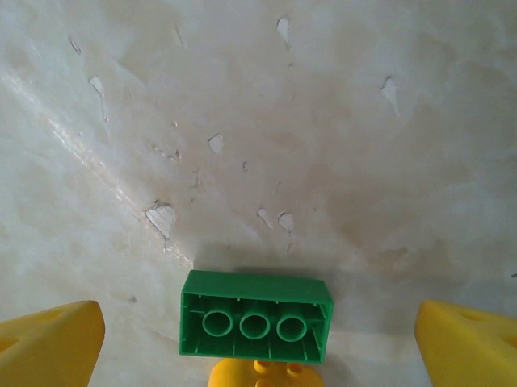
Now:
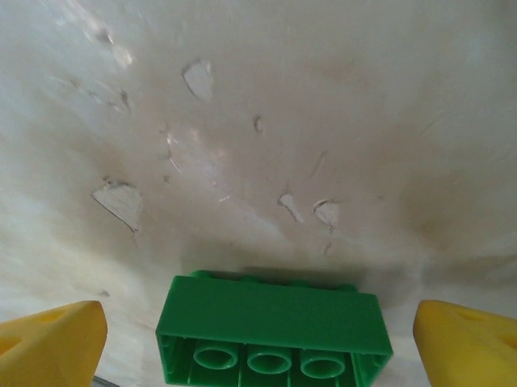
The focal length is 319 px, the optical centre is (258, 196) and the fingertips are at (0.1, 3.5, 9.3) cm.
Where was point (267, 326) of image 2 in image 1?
[253, 289]
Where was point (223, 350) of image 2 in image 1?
[223, 312]
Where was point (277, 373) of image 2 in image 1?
[261, 338]
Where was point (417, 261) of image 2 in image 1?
[346, 256]
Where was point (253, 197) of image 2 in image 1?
[242, 212]
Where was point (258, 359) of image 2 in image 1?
[247, 322]
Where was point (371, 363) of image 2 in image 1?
[321, 314]
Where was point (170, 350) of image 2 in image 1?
[187, 315]
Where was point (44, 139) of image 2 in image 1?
[127, 177]
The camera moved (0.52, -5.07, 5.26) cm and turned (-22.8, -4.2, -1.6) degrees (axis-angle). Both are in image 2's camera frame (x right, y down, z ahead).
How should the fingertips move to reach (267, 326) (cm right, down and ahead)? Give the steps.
In image 1: (253, 289)
Lens distortion: small
Corrected for the turn = (253, 289) rotated by (22.8, 4.2, 1.6) degrees = (276, 160)
Disparity in y = 160 - 326 = -166 px
Pixels from centre = 160 - 196 = -36 px
Depth = (focal length · move down - pixels from centre · move ahead) / disparity = (319 · (-5.07) - (-36) · 5.26) / (-166) = (-1617.33 - (-189.36)) / (-166) = -1427.97 / (-166) = 8.6 cm
Right of the camera = (x - centre x) · depth / focal length = (267 - 258) · 8.6 / 319 = 0.2 cm
Down from the camera = (y - centre y) · depth / focal length = (326 - 196) · 8.6 / 319 = 3.5 cm
Offset = (right, down, depth) - fingertips = (0.2, 3.5, 8.6) - (0.1, 3.5, 9.3) = (0.1, 0.0, -0.7) cm
Between the fingers? yes
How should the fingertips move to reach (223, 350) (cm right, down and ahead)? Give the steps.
In image 1: (223, 312)
Lens distortion: small
Corrected for the turn = (223, 312) rotated by (22.8, 4.2, 1.6) degrees = (247, 179)
Disparity in y = 179 - 350 = -171 px
Pixels from centre = 179 - 196 = -17 px
Depth = (focal length · move down - pixels from centre · move ahead) / disparity = (319 · (-5.07) - (-17) · 5.26) / (-171) = (-1617.33 - (-89.42)) / (-171) = -1527.91 / (-171) = 8.9 cm
Right of the camera = (x - centre x) · depth / focal length = (223 - 258) · 8.9 / 319 = -1.0 cm
Down from the camera = (y - centre y) · depth / focal length = (350 - 196) · 8.9 / 319 = 4.3 cm
Offset = (right, down, depth) - fingertips = (-1.0, 4.3, 8.9) - (0.1, 3.5, 9.3) = (-1.1, 0.8, -0.4) cm
Between the fingers? yes
